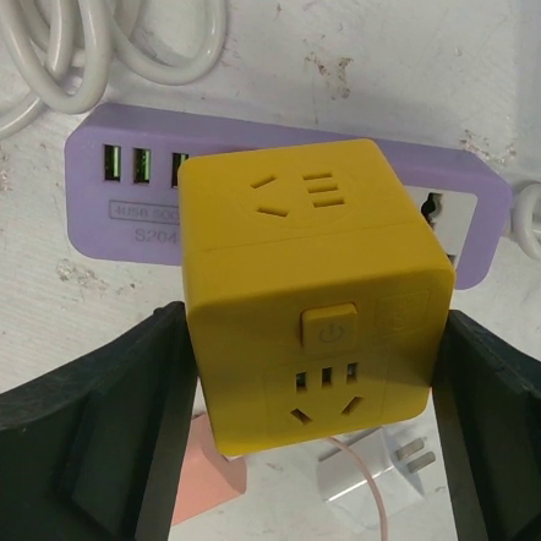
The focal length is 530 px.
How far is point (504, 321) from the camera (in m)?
0.27
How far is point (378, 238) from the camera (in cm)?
12.1
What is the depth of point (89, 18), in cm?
15.1
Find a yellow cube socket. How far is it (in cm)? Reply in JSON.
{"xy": [318, 271], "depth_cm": 11.2}
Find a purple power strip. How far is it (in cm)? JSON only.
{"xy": [124, 219], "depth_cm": 18.3}
